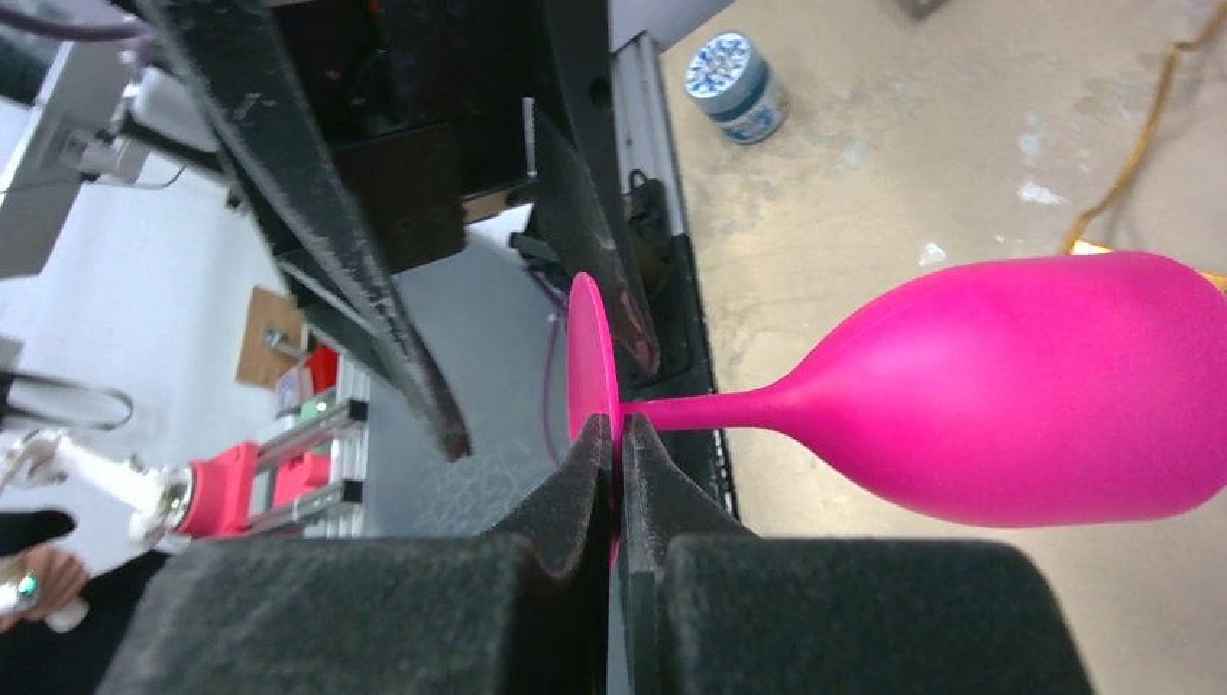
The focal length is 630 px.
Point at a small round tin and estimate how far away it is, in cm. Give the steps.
Position in the image: (734, 87)
Opposite edges: (703, 48), (773, 131)
Span in pixels = sqrt((773 - 703)^2 + (131 - 48)^2) = 109 px
Actual span ≈ 8.9 cm
Depth = focal length * actual span / span in pixels = 630 * 8.9 / 109 = 51.4 cm
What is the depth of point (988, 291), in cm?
16.0
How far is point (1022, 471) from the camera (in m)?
0.154
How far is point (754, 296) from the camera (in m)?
0.510
